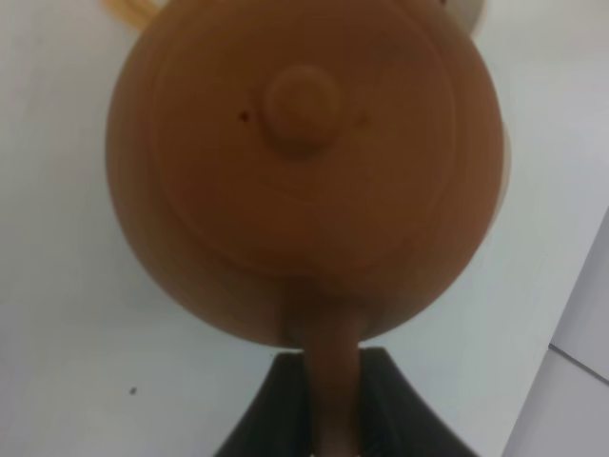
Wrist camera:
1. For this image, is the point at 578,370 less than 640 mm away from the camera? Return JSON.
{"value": true}
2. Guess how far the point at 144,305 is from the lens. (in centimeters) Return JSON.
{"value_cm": 23.4}
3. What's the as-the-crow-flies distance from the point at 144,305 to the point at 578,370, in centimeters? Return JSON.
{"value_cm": 37.0}
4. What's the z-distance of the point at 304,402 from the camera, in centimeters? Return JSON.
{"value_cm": 9.8}
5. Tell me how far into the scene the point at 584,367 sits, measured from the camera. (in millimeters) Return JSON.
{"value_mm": 455}
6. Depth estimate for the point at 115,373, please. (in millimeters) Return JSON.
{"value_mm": 240}
